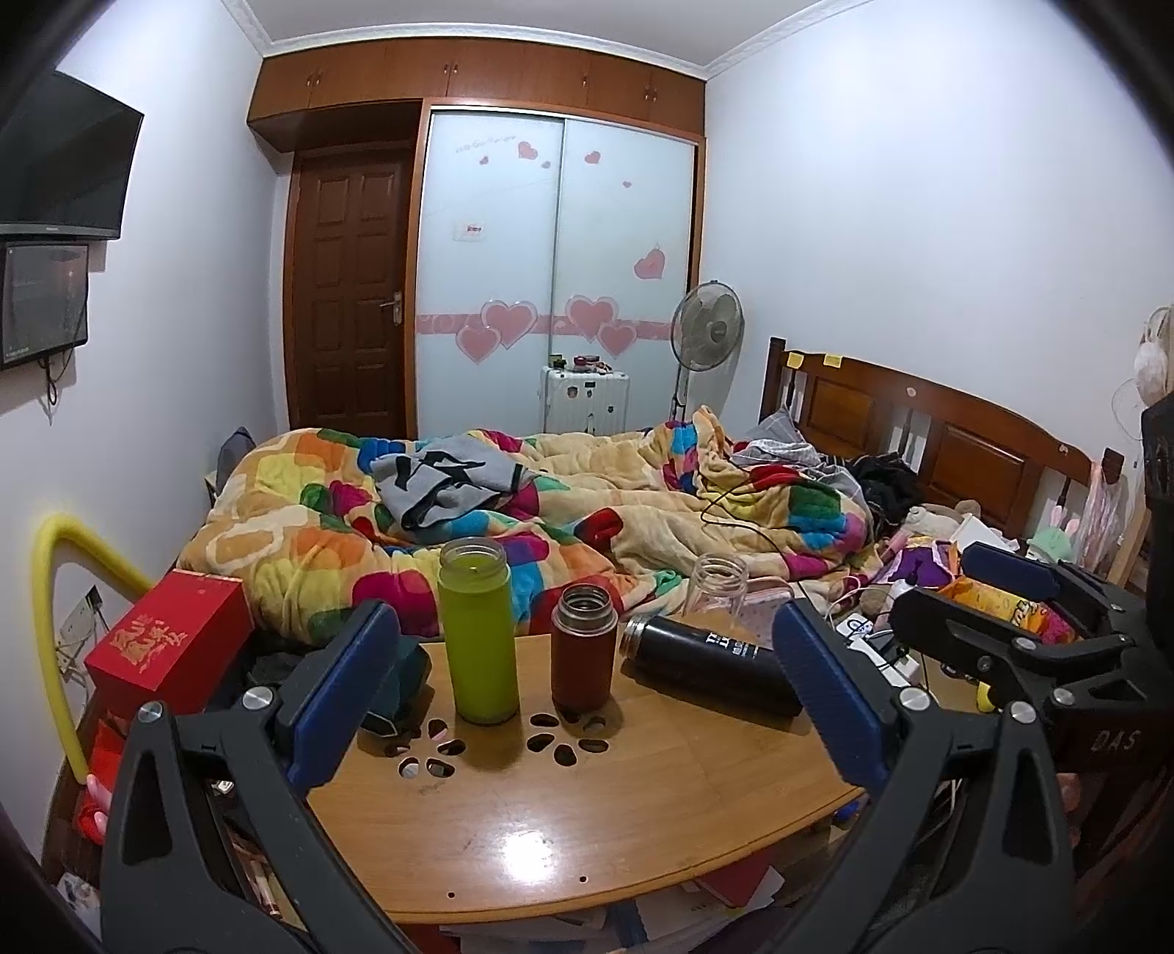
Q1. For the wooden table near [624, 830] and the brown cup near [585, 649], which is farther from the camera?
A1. The brown cup.

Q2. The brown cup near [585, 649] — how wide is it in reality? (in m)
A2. 0.059 metres.

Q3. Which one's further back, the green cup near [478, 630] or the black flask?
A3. The black flask.

